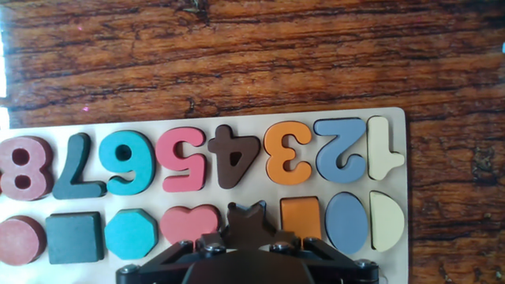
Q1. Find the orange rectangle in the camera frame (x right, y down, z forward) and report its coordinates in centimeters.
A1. [3.2, 5.5, 24.8]

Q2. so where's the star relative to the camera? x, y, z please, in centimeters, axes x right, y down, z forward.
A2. [-0.3, 5.0, 21.9]

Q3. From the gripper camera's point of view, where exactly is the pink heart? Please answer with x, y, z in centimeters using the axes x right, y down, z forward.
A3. [-4.4, 6.0, 24.9]

